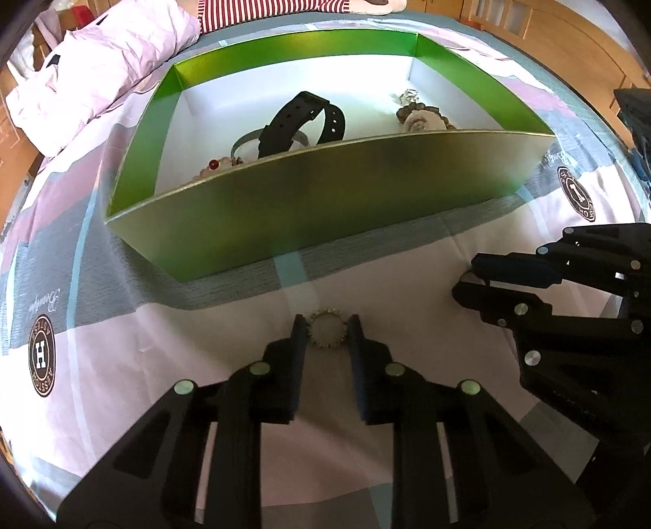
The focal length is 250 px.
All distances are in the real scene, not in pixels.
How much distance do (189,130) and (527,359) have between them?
29.5 centimetres

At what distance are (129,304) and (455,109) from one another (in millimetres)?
331

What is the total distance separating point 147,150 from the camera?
11.4 centimetres

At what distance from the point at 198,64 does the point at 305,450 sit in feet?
1.022

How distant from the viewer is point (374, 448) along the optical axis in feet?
0.317

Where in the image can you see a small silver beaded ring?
[326,322]

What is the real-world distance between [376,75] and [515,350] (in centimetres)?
30.1

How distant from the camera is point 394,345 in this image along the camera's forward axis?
12.1cm

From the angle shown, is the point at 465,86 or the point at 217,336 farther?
the point at 465,86

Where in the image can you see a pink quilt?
(101, 61)

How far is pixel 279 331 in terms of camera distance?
0.410 ft

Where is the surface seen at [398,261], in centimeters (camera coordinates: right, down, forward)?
(4.2, 0.2, 14.1)

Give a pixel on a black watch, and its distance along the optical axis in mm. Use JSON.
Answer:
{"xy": [303, 121], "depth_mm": 114}

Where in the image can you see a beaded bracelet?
(421, 118)

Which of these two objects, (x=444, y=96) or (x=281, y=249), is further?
(x=444, y=96)

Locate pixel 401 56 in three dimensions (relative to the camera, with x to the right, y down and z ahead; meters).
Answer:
(0.089, -0.237, 0.211)

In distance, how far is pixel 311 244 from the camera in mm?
144

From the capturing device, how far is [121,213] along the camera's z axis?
73mm

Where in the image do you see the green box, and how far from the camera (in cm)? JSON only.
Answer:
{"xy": [325, 212], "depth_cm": 11.9}

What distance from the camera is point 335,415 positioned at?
0.346ft

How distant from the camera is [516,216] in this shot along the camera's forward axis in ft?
0.516

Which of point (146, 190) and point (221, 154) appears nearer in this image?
point (146, 190)
